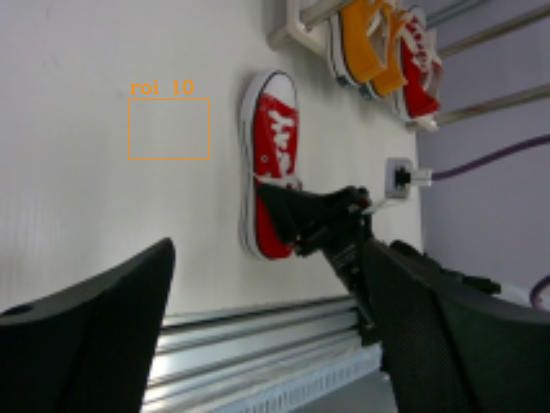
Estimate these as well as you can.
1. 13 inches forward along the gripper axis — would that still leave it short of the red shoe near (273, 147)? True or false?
False
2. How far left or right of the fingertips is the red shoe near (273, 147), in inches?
Right by 0.1 inches
